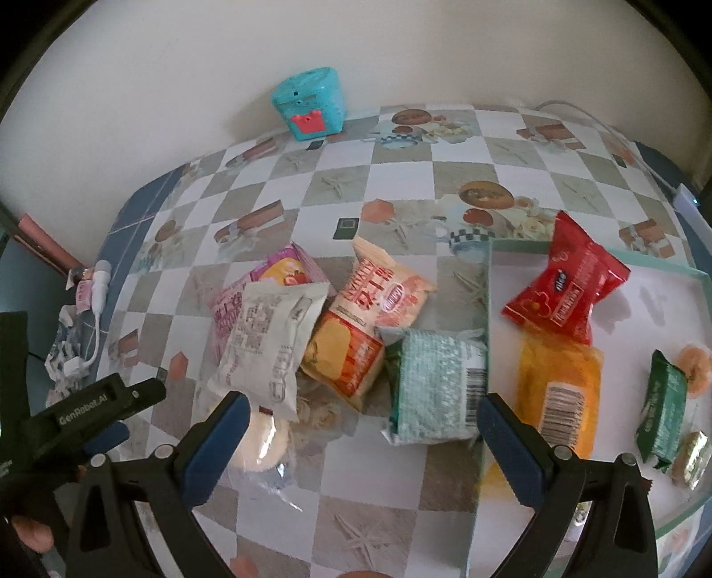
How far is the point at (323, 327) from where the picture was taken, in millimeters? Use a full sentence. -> The point at (323, 327) is at a depth of 163 mm.
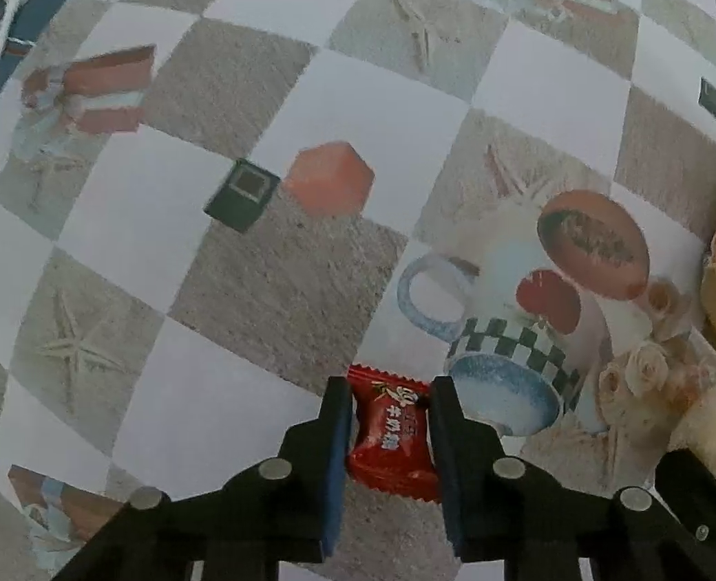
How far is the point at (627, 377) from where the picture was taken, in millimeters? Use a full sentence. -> The point at (627, 377) is at a depth of 134 mm.
